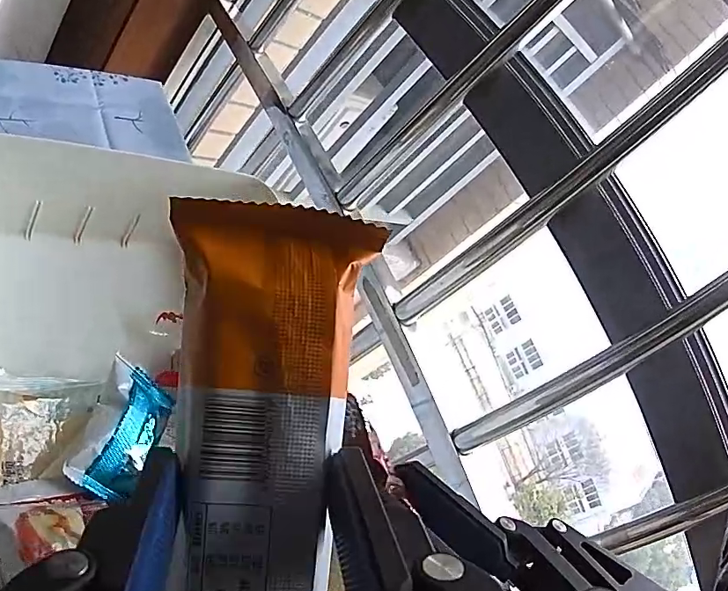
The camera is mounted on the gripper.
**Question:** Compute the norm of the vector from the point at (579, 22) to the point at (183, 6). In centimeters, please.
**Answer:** 48.8

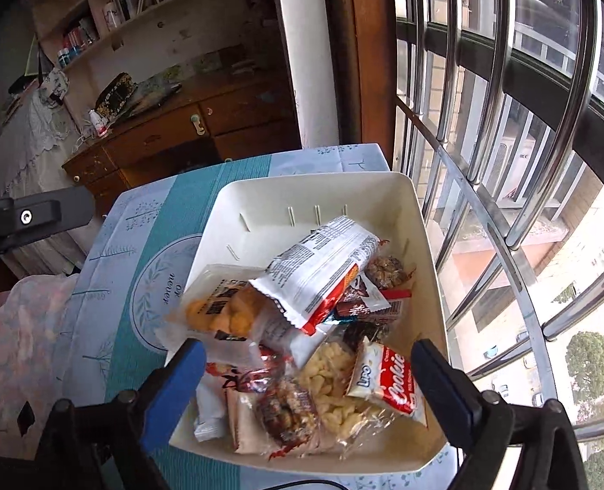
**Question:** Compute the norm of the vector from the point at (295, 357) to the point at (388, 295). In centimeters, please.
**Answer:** 11.7

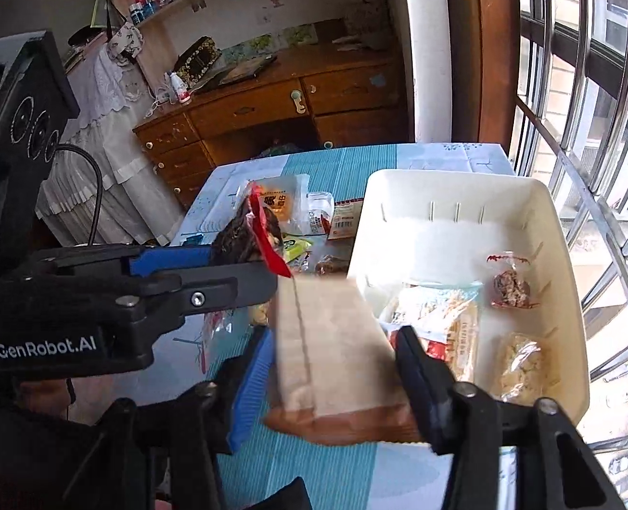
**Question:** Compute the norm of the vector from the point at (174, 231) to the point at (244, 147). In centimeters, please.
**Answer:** 60.5

